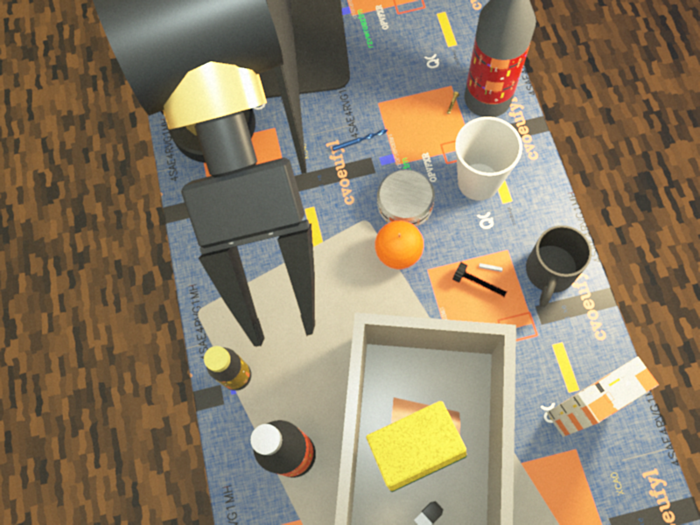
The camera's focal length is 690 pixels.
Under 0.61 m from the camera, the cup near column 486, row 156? nope
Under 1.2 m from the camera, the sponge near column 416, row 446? yep
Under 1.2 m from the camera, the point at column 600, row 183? nope
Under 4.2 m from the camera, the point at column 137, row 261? yep
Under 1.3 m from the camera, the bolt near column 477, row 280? yep
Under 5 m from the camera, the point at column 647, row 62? yep
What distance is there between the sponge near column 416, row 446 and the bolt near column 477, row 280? 0.28 m
